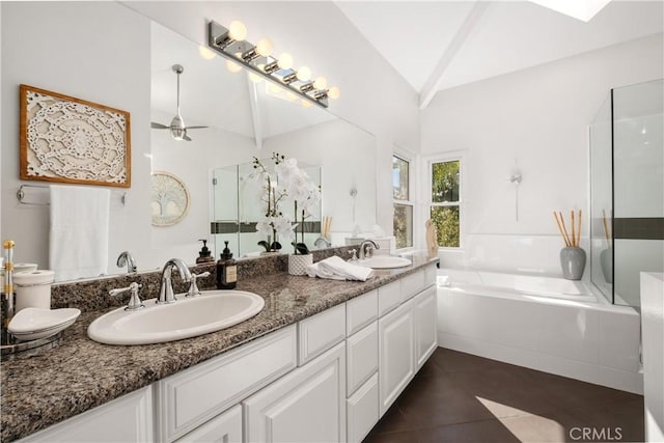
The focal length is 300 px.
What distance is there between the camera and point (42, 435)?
19.2 inches

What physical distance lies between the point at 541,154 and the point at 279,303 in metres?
3.42

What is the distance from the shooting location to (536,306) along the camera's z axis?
2.36 metres

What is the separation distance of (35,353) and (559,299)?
2958 millimetres

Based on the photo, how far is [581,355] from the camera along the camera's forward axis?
7.20ft

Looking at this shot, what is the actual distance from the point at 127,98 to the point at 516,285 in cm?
360

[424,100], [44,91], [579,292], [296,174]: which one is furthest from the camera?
[424,100]

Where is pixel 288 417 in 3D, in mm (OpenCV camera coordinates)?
(-139, 633, 981)

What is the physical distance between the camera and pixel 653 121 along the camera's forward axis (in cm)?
226

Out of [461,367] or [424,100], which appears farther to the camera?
[424,100]

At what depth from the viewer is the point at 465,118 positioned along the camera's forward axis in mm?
3727

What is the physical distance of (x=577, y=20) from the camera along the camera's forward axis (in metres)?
2.57

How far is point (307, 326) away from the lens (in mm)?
1073

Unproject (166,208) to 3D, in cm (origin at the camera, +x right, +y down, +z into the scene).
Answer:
(-67, -5, 124)

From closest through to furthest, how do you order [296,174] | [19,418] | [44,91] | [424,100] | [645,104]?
[19,418]
[44,91]
[296,174]
[645,104]
[424,100]

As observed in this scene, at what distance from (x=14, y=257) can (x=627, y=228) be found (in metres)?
3.46

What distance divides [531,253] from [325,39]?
298 centimetres

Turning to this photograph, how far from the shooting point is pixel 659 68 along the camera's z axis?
2.74 m

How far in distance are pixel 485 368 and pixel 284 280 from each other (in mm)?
1870

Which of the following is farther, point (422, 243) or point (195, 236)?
point (422, 243)

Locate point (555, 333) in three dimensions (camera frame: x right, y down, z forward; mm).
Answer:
(1688, 846, 2293)

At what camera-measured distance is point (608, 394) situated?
78.4 inches

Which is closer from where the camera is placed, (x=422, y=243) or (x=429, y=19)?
(x=429, y=19)
